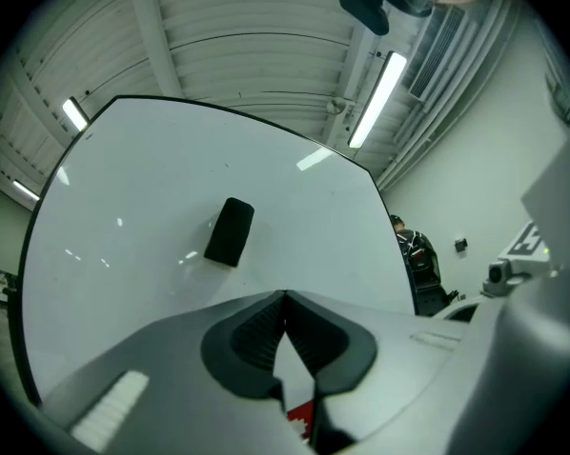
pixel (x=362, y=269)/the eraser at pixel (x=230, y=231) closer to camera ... the eraser at pixel (x=230, y=231)
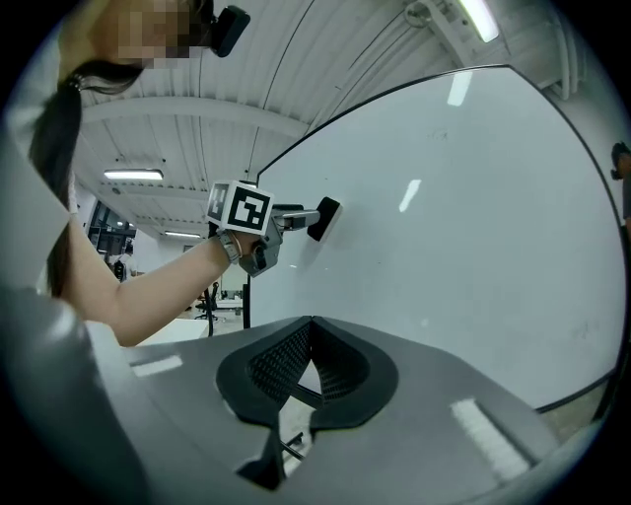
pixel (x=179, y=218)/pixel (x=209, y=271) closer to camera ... pixel (x=209, y=271)
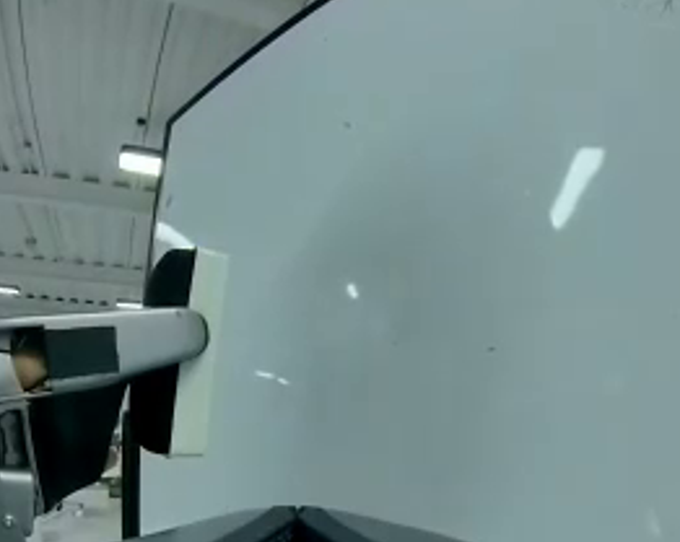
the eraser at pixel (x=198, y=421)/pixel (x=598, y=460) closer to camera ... the eraser at pixel (x=198, y=421)
